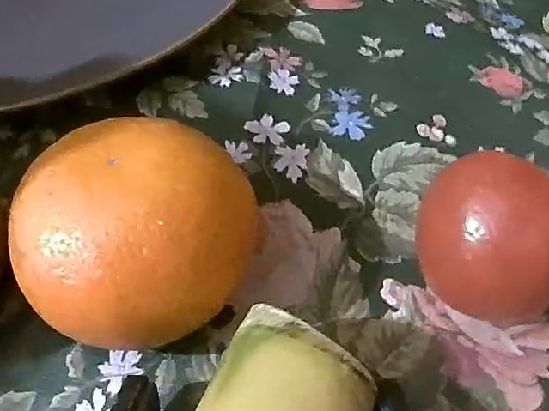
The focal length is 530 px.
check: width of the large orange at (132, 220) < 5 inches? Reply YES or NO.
YES.
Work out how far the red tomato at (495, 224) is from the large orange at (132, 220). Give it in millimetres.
84 millimetres.
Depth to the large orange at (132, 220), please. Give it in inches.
4.3 inches.
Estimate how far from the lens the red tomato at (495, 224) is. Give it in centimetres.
12.0 centimetres.
